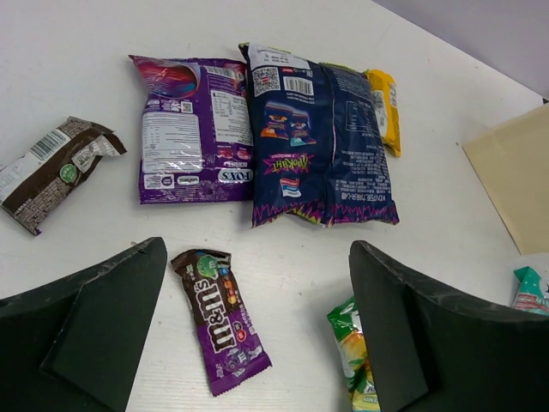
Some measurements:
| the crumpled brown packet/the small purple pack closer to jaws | small purple pack |
